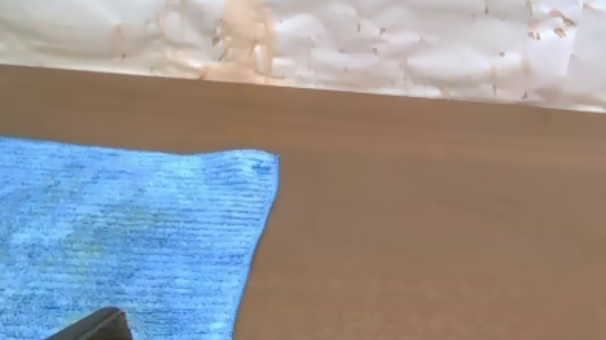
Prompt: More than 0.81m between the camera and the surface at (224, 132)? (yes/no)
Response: No.

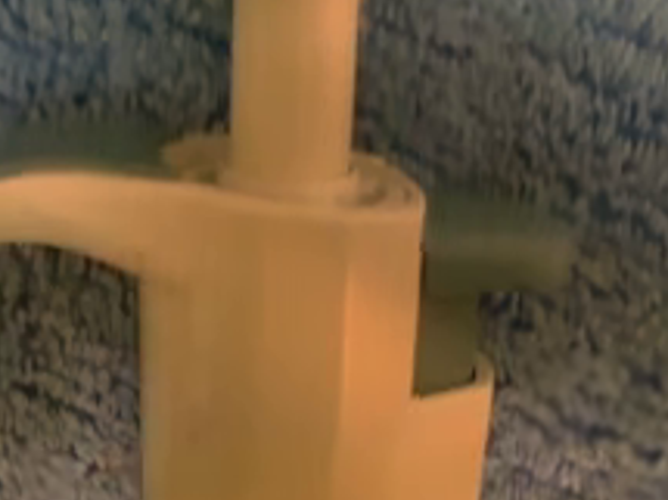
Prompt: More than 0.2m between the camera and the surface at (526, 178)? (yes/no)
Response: No.

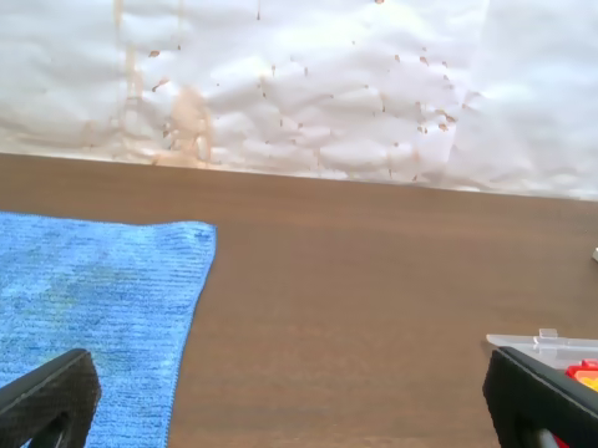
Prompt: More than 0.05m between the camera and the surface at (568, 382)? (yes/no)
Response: Yes.

